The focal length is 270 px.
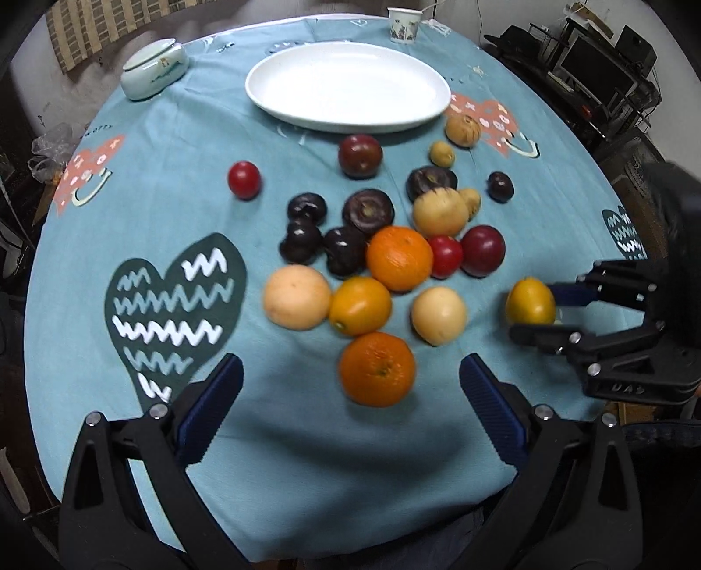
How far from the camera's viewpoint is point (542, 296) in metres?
0.144

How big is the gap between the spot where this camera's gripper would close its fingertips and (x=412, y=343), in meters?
0.065

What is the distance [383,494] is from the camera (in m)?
0.134

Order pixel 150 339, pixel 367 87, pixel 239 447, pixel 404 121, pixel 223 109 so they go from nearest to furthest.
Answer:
pixel 239 447
pixel 150 339
pixel 404 121
pixel 223 109
pixel 367 87

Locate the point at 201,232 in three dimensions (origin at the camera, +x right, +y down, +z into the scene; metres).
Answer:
(-0.124, -0.038, 0.198)

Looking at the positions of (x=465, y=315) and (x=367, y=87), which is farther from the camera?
(x=367, y=87)

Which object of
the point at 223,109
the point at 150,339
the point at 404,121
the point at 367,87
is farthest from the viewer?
the point at 367,87

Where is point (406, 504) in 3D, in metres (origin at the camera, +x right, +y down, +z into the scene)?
(0.038, 0.153, 0.131)

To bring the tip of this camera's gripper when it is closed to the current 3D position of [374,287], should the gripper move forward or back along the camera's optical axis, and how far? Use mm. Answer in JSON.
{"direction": "forward", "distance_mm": 33}

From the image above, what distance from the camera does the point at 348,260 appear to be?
179 mm

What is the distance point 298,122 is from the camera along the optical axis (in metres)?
0.223

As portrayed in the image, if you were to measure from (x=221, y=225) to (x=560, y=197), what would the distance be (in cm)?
38.7

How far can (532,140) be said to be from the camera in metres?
0.299

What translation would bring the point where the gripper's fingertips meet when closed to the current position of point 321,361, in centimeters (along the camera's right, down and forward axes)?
(-1.8, 2.0, 3.9)

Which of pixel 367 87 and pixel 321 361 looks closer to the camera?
pixel 321 361

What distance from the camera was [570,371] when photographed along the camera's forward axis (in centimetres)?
17.3

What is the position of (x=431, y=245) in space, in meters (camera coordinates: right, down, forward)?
(0.058, -0.023, 0.187)

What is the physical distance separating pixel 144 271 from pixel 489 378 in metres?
0.249

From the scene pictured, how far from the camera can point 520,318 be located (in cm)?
15.0

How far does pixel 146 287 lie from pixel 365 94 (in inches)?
12.69

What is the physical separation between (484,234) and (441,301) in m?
0.066

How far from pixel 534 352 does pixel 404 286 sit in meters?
0.132

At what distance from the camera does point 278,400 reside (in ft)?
0.513

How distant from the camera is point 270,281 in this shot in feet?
0.542

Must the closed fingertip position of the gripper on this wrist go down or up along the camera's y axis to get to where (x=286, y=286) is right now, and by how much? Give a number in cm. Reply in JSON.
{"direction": "up", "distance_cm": 3.0}

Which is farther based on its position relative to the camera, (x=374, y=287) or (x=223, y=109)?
(x=223, y=109)

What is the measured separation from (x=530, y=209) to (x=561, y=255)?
0.062 meters
